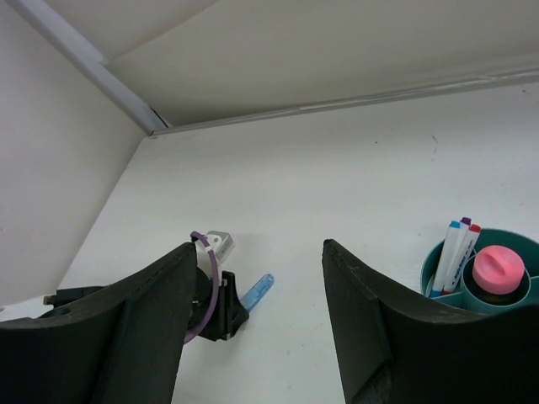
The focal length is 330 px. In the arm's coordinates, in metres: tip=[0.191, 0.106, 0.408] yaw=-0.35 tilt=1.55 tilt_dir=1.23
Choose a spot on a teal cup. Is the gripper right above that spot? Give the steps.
Teal cup: pixel (431, 268)
Spot straight below the gripper: (385, 391)
Error right in the image ≈ 0.095 m
Error up in the image ≈ 0.124 m
Image right, in the arm's axes = (cos(yaw), sin(yaw)) = (cos(-0.35), sin(-0.35)) = (0.939, -0.343)
Image up, in the arm's axes = (-sin(yaw), cos(yaw)) = (0.343, 0.939)
Move = error right × image right + error up × image up = 0.095 × (0.939, -0.343) + 0.124 × (0.343, 0.939) = (0.132, 0.084) m
New position = tip + move = (0.191, 0.106) + (0.132, 0.084) = (0.323, 0.190) m
Length of the move = √(0.132² + 0.084²) = 0.156 m
Lined up (within 0.02 m)? 0.156 ≥ 0.02, so no
